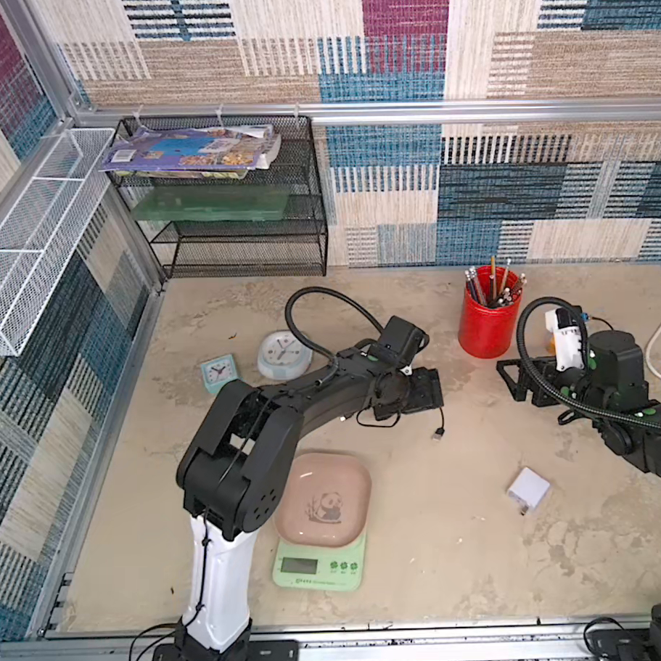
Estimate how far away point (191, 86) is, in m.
0.929
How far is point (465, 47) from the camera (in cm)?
89.1
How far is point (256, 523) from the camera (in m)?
0.538
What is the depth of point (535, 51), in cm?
90.0
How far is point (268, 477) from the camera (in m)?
0.528
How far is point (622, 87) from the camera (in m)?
0.951
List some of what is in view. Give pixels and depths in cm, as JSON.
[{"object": "black wire mesh shelf", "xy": [272, 217], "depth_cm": 96.2}, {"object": "colourful magazine on shelf", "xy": [195, 149], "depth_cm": 84.3}, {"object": "green folder on shelf", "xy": [159, 202], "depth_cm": 101.5}, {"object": "pencils in red cup", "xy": [493, 292], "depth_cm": 103.6}, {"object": "green electronic kitchen scale", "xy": [345, 564], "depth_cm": 81.7}]
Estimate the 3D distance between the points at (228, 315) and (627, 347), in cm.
80.6
